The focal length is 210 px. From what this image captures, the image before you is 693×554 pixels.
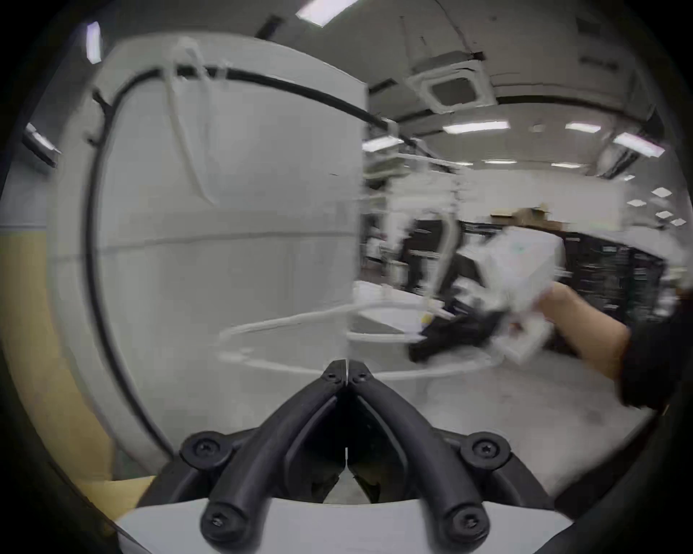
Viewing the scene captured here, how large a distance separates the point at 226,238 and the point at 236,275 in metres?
0.116

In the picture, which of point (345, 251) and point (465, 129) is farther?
point (465, 129)

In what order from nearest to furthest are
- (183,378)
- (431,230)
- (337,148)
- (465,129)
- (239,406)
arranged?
(183,378)
(239,406)
(337,148)
(431,230)
(465,129)

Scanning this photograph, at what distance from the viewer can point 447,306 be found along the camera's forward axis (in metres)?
0.228

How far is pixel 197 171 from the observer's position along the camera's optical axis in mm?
416

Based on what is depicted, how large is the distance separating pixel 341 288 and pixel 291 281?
0.817 ft

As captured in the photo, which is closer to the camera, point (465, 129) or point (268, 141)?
point (268, 141)

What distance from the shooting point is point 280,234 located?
2.106 feet

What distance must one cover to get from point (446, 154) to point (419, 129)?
1086 mm

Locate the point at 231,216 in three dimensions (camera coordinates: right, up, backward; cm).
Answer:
(-33.3, 17.8, -51.9)

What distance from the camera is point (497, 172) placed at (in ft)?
12.126

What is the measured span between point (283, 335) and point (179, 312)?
1.222ft

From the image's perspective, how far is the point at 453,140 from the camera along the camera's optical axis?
12.917ft

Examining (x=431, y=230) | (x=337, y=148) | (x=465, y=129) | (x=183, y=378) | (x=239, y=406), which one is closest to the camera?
(x=183, y=378)

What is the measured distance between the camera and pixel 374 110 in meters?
3.920

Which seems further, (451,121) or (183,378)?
(451,121)

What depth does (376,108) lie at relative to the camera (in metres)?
3.839

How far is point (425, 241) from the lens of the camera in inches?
105.78

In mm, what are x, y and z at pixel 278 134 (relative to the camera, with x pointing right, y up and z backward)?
(-228, 477, -552)

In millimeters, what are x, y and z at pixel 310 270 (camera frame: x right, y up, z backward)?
(-136, 27, -753)

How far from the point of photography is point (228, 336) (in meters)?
0.564

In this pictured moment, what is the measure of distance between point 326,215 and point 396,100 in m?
4.741

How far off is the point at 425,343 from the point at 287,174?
647mm
